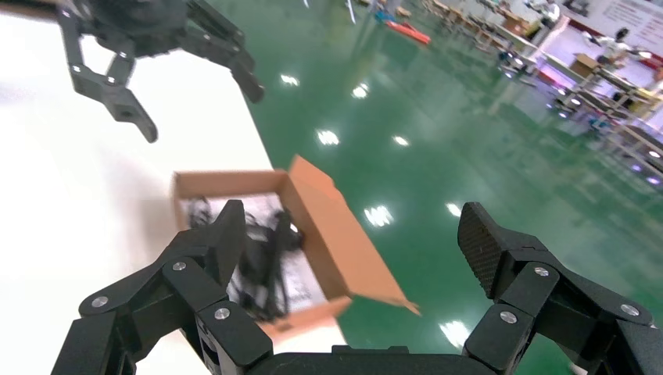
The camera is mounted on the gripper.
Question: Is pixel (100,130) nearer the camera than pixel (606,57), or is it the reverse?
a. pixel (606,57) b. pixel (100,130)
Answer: b.

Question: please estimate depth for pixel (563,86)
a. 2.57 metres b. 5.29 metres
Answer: b.

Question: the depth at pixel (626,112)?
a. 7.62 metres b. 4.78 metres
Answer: b.

